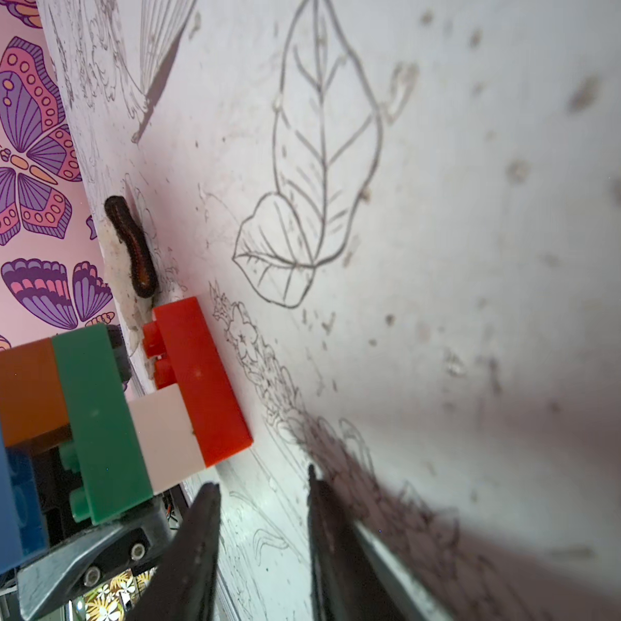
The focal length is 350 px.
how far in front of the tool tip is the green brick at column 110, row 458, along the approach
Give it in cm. roughly 2.2 centimetres
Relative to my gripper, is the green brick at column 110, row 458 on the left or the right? left
